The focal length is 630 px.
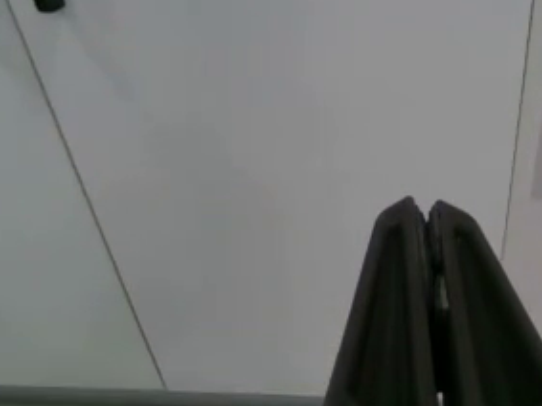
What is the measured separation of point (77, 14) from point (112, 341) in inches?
15.15

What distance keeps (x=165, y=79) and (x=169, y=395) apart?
1.611ft

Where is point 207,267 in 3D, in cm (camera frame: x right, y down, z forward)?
(-5.7, 6.3, 61.7)

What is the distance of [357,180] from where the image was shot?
0.527 meters

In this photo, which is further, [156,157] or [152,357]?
[152,357]

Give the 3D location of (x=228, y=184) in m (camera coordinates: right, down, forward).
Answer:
(-0.033, -0.014, 0.552)

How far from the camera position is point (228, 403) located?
0.834 metres

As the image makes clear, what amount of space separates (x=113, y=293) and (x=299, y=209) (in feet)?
0.817

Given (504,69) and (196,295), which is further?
(196,295)

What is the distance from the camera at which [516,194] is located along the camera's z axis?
505 mm

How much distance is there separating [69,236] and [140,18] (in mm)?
257

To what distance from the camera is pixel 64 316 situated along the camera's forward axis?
72.3 centimetres

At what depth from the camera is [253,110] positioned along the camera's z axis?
0.506m

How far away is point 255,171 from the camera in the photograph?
0.538m

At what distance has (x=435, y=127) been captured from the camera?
486 mm

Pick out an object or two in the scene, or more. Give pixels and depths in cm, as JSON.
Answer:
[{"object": "cabinet door", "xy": [290, 104], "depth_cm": 49.7}]

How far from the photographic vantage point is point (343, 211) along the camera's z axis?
0.546m
